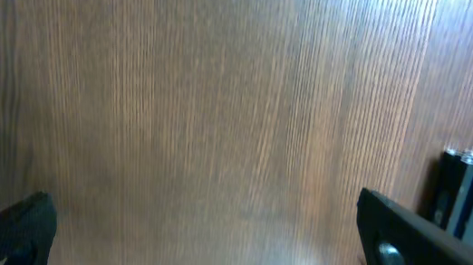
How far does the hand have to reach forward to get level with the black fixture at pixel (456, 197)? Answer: 9.3 centimeters
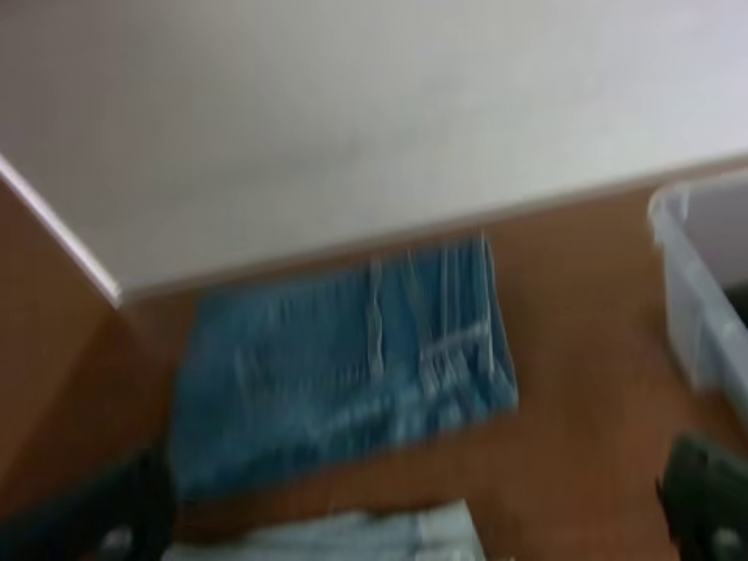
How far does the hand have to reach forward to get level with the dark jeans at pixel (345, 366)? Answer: 29.2 centimeters
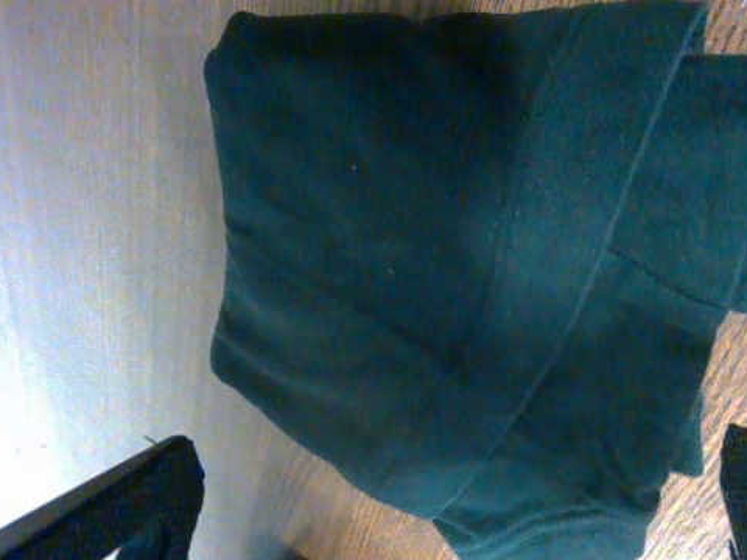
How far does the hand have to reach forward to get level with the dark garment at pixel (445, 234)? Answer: 6.0 centimeters
